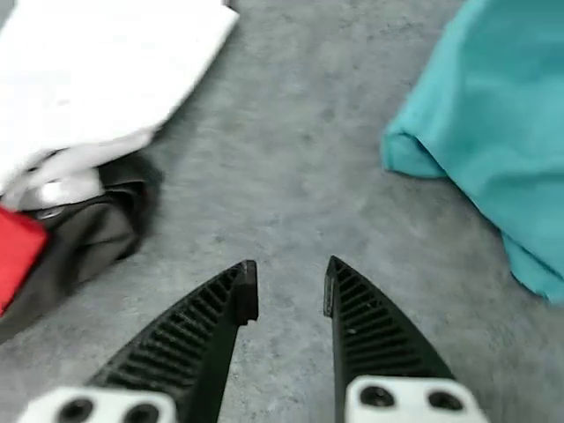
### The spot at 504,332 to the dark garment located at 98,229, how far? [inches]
9.8 in

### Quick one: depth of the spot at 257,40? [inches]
10.2 in

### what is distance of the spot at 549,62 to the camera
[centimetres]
23.3 cm

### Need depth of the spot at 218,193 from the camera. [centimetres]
25.9 cm

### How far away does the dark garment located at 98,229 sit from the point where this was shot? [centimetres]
24.3 cm

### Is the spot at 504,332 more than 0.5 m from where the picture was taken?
no

